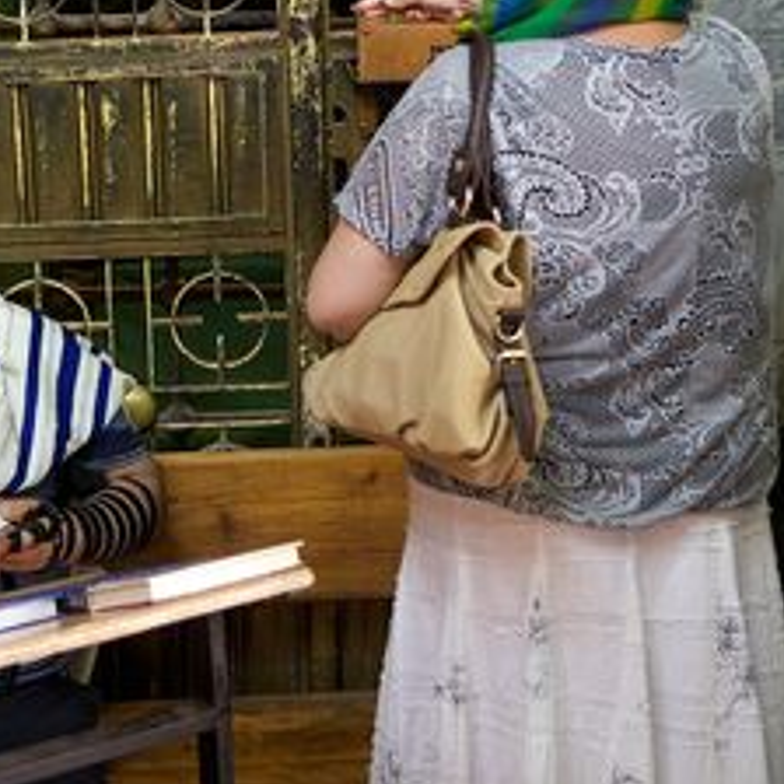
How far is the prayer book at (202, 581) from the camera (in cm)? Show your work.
Endpoints: (71, 602), (302, 558)
Actual span ≈ 30.8 cm
Apparent span = sqrt((302 - 71)^2 + (602 - 558)^2) = 235 px
Focal length ≈ 1690 px
Depth = focal length * actual span / apparent span = 1690 * 30.8 / 235 = 221.5 cm
